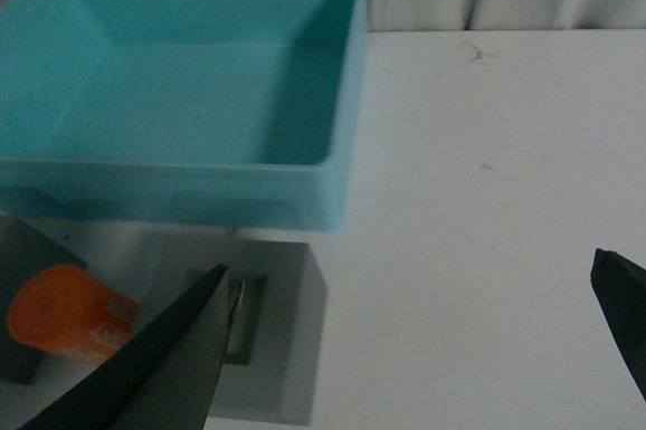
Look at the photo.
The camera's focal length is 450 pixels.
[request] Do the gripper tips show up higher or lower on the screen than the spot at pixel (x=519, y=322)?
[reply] The gripper tips are higher in the photo.
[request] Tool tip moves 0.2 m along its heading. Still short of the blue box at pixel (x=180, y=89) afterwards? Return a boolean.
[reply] True
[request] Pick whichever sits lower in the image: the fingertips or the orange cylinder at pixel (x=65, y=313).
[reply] The orange cylinder at pixel (x=65, y=313) is lower in the image.
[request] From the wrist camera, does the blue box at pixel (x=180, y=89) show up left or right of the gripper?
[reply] Looks like left.
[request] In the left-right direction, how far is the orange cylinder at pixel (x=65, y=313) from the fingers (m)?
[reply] About 0.173 m left.
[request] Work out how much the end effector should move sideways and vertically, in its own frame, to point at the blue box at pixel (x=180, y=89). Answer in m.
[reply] Go 0.194 m left and 0.091 m down.
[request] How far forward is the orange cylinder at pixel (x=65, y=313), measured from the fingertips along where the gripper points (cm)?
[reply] 9.7 cm in the pointing direction.
